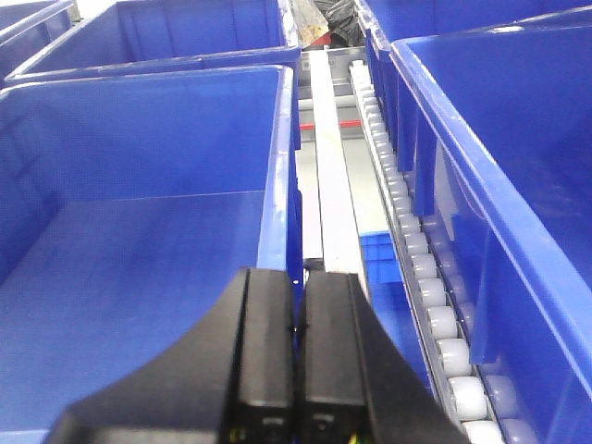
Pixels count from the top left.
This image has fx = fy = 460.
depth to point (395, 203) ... 561mm
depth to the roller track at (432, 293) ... 435mm
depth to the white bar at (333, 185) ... 533mm
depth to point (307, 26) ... 740mm
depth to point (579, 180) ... 547mm
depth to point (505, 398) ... 308mm
